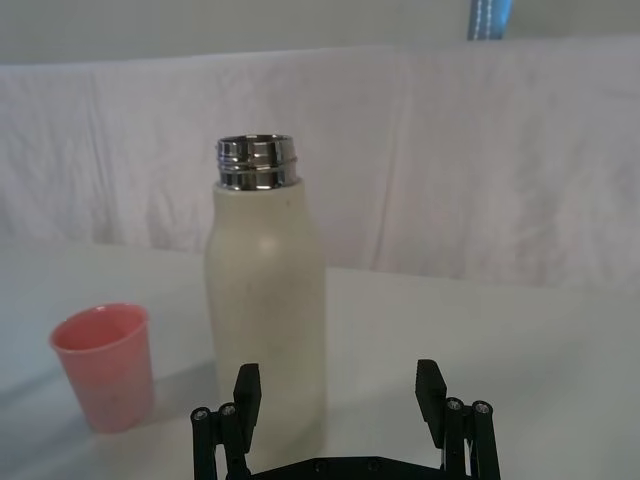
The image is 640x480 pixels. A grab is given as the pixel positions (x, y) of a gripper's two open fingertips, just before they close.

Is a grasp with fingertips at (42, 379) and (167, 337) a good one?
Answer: Yes

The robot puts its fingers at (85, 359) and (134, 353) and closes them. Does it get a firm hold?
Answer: No

